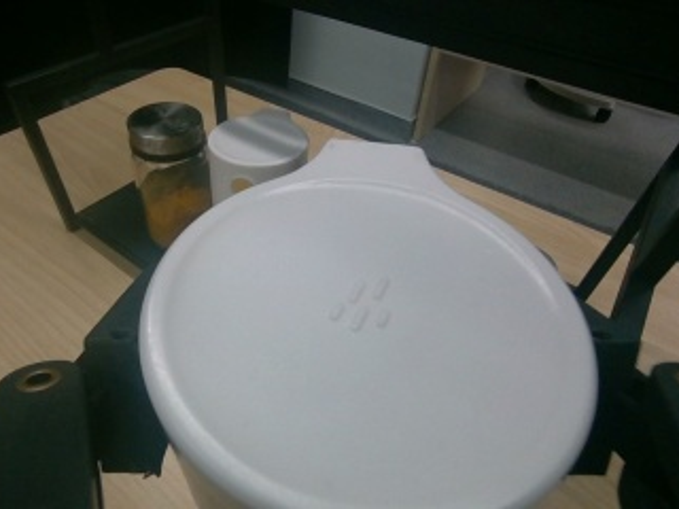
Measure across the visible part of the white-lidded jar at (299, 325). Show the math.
Actual span ≈ 7.1 cm
Edge pixels: (141, 325), (586, 325)
Span in pixels = 586 − 141 = 445 px
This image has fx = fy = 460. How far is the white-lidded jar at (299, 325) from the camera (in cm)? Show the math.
Distance from the camera = focal length × actual span ÷ span in pixels = 460 × 7.1 ÷ 445 = 7.3 cm
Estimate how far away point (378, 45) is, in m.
1.573
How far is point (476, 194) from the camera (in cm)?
50.5
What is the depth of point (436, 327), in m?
0.073
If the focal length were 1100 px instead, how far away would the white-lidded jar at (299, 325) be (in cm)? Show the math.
Distance from the camera = focal length × actual span ÷ span in pixels = 1100 × 7.1 ÷ 445 = 17.6 cm
